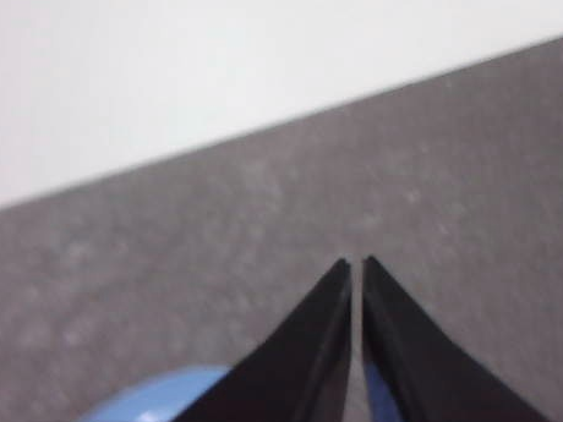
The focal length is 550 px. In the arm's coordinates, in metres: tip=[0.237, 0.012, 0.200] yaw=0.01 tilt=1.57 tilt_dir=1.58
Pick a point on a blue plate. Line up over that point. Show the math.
Blue plate: pixel (154, 400)
Where the gripper would land: below the picture
Gap right in the picture ≈ -0.201 m
Gap up in the picture ≈ 0.172 m
Picture right, in the arm's axes = (cos(yaw), sin(yaw)) = (cos(0.01), sin(0.01)) = (1.000, 0.010)
Picture up, in the arm's axes = (-sin(yaw), cos(yaw)) = (-0.010, 1.000)
Move = gap right × picture right + gap up × picture up = -0.201 × (1.000, 0.010) + 0.172 × (-0.010, 1.000) = (-0.203, 0.170) m
Target = tip + move = (0.237, 0.012) + (-0.203, 0.170) = (0.034, 0.182) m
Distance to move = √((-0.203)² + 0.170²) = 0.265 m
Lined up before moving (within 0.02 m)? 0.265 ≥ 0.02, so no
